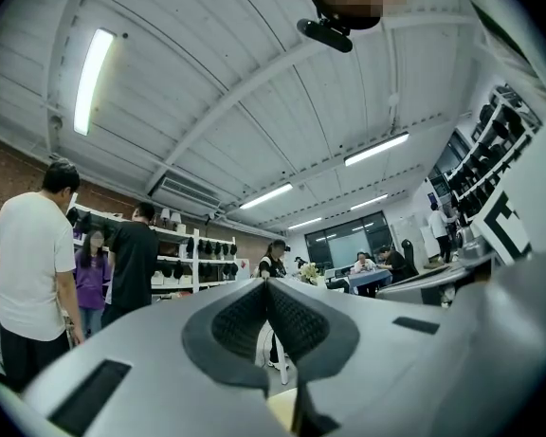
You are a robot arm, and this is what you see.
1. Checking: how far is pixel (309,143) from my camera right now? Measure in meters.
2.213 meters.
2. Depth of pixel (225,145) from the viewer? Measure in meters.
1.983 meters.
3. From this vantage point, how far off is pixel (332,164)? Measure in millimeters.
2589 millimeters.
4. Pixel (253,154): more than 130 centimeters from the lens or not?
Yes.
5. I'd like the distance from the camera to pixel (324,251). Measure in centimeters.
547.9 centimeters.
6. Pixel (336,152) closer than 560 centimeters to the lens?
Yes.
